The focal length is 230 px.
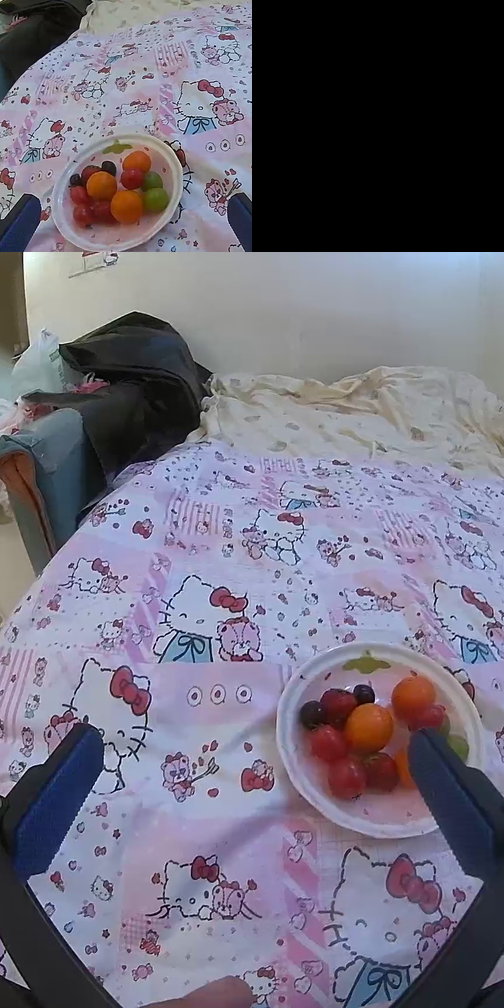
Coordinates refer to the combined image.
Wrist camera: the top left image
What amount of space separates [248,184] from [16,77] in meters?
0.694

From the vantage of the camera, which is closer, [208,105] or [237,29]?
[208,105]

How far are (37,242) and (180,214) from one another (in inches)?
8.47

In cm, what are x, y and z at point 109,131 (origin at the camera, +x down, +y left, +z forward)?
(0.9, 3.0, 40.4)

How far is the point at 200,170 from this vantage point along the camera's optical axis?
0.289 meters

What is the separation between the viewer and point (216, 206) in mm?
254

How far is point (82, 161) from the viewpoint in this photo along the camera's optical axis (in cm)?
37.5

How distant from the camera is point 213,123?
13.02 inches

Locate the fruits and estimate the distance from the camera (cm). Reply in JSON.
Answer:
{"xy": [127, 207], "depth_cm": 27.0}

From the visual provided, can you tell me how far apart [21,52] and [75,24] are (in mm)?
474

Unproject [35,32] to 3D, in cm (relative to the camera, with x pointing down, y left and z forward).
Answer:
(-41.2, 40.2, 88.7)

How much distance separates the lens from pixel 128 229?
0.908ft

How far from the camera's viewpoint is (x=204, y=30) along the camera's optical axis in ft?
1.786

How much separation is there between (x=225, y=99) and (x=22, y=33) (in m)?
0.805

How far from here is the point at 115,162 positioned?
14.61 inches

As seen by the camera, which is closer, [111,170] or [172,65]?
[111,170]

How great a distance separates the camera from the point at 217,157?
0.287m
